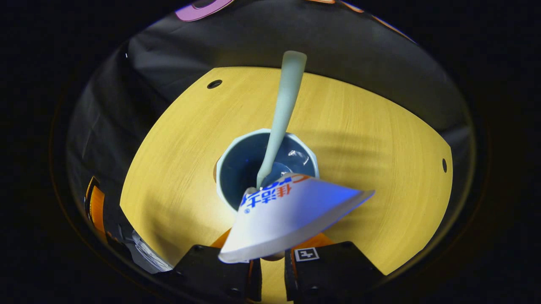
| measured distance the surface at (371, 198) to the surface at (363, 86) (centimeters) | 33.5 |
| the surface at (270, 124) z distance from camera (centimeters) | 24.6 |
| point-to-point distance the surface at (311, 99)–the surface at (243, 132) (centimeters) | 16.4 |
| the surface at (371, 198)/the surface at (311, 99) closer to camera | surface at (371, 198) |
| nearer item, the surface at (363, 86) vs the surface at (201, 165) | surface at (201, 165) |
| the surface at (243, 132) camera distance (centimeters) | 24.6 |
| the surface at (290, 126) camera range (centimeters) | 24.0 |
